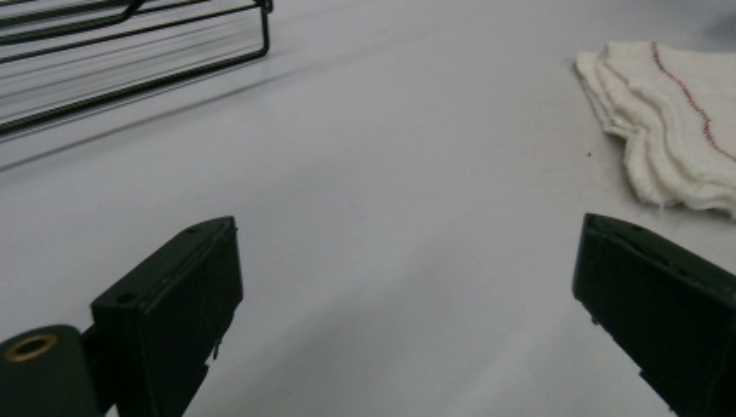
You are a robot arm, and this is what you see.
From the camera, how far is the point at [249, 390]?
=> ~122mm
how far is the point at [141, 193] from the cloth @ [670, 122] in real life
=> ~270mm
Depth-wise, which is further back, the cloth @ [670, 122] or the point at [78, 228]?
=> the cloth @ [670, 122]
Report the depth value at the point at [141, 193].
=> ~168mm
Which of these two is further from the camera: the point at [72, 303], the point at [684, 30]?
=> the point at [684, 30]
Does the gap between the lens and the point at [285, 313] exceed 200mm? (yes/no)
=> no
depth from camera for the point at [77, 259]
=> ~146mm
